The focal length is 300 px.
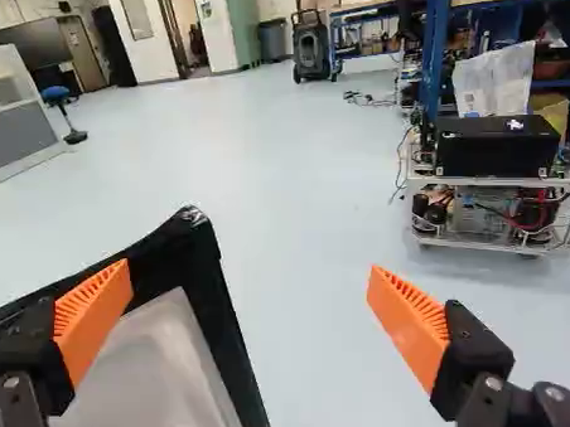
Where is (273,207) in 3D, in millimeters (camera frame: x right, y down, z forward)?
(-76, -36, 1781)

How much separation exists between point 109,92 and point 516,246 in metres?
8.71

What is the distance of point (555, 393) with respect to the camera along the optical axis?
0.11 m

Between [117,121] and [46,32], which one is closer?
[117,121]

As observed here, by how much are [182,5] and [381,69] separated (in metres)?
4.75

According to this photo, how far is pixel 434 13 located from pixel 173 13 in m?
6.62

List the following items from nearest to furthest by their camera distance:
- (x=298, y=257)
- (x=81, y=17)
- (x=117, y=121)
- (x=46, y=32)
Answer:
(x=298, y=257), (x=117, y=121), (x=46, y=32), (x=81, y=17)

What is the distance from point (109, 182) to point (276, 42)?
5.81 m

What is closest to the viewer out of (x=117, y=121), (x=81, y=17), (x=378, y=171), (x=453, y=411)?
(x=453, y=411)

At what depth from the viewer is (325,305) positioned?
3.764ft

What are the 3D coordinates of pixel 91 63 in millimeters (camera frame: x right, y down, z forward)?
(-5183, -4023, 7397)

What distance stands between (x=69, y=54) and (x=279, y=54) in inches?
203.51

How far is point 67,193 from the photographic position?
7.715 feet

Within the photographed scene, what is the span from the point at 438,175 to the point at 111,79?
9.33 m

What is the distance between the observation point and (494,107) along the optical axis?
118.6cm

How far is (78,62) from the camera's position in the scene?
7110mm

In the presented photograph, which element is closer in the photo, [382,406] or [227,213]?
[382,406]

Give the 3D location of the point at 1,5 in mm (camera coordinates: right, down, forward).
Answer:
(-6559, -4842, 6013)

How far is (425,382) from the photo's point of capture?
0.441 feet

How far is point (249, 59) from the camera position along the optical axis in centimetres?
667.6

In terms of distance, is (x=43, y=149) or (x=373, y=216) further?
(x=43, y=149)

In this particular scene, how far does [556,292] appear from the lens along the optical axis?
1092 millimetres

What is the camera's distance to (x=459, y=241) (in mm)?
1218
